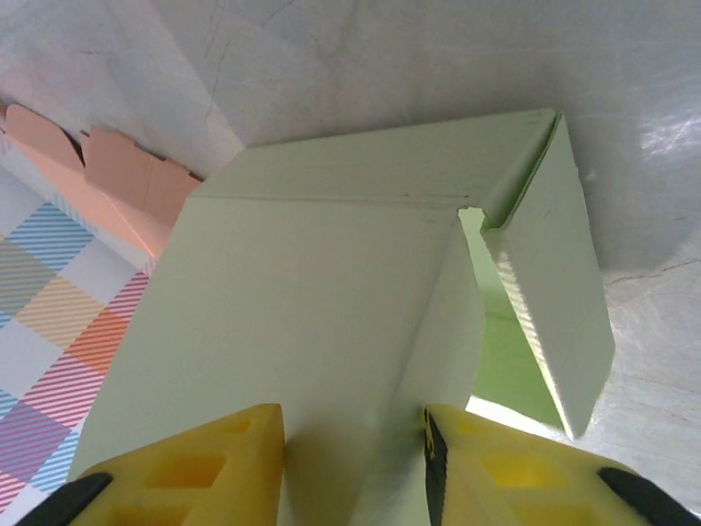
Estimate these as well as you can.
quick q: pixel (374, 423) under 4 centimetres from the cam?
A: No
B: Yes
A
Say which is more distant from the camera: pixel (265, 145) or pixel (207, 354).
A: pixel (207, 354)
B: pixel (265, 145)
B
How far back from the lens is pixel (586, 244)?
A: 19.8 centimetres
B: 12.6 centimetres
B
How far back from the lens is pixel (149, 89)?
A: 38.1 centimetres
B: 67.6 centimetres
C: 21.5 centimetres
C
